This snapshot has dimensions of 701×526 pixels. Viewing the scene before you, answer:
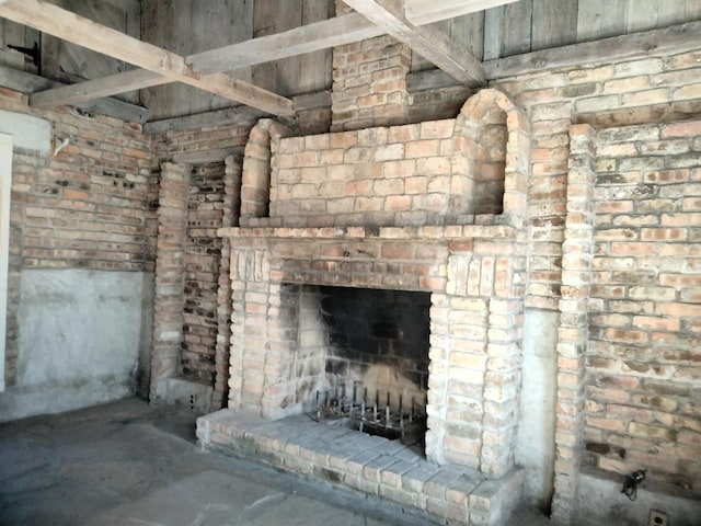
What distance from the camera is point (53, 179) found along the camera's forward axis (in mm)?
4988

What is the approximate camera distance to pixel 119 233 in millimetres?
5523

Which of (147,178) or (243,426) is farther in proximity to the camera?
(147,178)

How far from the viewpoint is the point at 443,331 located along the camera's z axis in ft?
11.4

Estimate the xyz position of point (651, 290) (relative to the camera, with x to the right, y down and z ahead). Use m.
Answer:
(1.77, 0.16, 3.12)

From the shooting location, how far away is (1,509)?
10.7ft

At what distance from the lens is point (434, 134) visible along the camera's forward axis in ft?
11.7

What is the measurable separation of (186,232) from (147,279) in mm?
692

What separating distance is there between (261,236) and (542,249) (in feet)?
6.86

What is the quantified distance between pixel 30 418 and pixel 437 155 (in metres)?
4.32

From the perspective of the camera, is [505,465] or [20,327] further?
[20,327]

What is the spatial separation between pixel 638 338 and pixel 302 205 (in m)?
2.49

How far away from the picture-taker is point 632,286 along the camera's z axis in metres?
3.18

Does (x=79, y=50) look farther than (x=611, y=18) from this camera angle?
Yes

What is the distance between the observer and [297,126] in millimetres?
4578

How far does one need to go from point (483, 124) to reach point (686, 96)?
118 centimetres

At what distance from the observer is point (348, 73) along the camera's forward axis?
4164 millimetres

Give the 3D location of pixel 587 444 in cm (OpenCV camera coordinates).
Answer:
(149, 114, 333)

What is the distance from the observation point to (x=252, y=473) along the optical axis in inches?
151

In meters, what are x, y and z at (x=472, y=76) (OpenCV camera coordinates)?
(0.80, -1.22, 3.46)

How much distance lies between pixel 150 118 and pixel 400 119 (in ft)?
10.2

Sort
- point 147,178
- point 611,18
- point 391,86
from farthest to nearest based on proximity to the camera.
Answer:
point 147,178
point 391,86
point 611,18

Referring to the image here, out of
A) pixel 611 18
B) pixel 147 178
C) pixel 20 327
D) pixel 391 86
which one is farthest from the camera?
pixel 147 178
